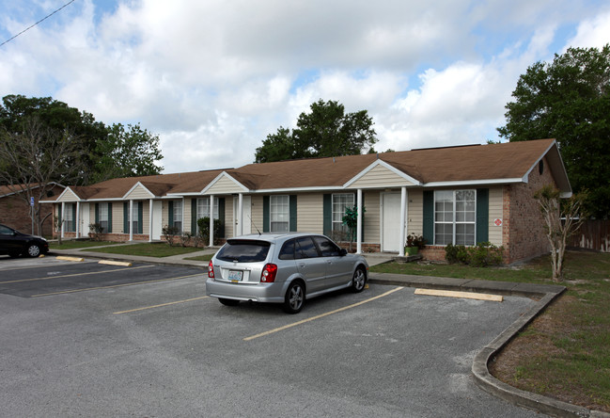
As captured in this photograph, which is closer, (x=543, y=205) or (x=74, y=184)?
(x=543, y=205)

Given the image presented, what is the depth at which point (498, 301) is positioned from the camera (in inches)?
359

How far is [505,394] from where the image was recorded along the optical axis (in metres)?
4.44

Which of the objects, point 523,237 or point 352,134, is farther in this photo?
point 352,134

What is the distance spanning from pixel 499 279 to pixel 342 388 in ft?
27.4

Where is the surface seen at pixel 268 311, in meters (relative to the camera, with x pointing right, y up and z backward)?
(-0.70, -1.96, -8.55)

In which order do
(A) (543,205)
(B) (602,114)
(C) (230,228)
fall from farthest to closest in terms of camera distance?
(B) (602,114) > (C) (230,228) > (A) (543,205)

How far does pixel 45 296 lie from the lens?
10234mm

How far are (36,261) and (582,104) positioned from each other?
2969 cm

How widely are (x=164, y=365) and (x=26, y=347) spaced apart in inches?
90.2

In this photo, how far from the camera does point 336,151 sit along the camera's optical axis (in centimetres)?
4662

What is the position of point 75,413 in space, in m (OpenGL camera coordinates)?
(-2.11, -1.88, -4.10)

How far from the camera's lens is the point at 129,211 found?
27.1 m

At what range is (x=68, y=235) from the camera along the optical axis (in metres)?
30.7

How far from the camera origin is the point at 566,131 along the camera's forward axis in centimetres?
2702

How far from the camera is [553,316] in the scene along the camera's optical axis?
25.3 ft

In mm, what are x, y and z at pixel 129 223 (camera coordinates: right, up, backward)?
(-10700, -887, -27141)

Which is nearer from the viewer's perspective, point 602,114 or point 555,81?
point 602,114

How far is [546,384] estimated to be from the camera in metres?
4.62

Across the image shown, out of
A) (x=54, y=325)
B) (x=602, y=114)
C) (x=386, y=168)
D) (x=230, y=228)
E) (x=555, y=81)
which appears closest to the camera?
(x=54, y=325)

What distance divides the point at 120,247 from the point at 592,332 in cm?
2137

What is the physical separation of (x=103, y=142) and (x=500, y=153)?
139 feet

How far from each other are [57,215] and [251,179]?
18352 millimetres
